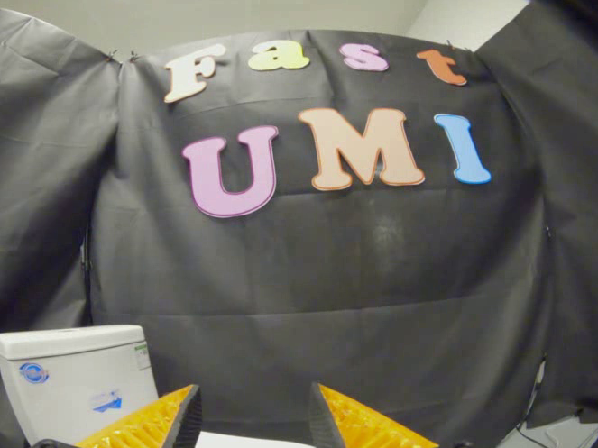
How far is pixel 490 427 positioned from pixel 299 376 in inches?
28.99

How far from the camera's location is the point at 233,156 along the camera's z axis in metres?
0.86

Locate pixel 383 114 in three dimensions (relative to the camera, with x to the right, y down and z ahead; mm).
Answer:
(275, -410, 868)

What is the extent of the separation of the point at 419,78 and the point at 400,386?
1210mm

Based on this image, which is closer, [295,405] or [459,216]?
[295,405]

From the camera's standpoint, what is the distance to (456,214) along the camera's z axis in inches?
31.69

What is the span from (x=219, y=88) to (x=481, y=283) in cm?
110.6

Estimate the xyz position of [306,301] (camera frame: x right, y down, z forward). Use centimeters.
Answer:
(2.1, 23.3, 75.4)

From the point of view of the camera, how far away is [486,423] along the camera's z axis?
605 millimetres

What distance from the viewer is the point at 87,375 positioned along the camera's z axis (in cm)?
36.9

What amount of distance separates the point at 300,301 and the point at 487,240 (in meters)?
0.62

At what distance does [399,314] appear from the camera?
2.431 feet

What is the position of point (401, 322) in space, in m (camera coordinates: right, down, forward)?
(0.290, 0.295, 0.735)

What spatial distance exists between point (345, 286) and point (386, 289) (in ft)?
0.38

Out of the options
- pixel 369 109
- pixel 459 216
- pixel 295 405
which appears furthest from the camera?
pixel 369 109

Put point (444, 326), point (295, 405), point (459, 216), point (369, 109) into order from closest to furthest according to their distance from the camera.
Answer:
point (295, 405) < point (444, 326) < point (459, 216) < point (369, 109)

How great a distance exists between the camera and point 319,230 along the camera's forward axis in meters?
0.80

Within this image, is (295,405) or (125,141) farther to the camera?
(125,141)

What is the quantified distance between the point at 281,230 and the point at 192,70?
2.605 ft

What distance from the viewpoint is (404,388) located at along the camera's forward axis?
679mm

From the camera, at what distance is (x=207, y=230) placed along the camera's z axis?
812 mm

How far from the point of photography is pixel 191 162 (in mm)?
869
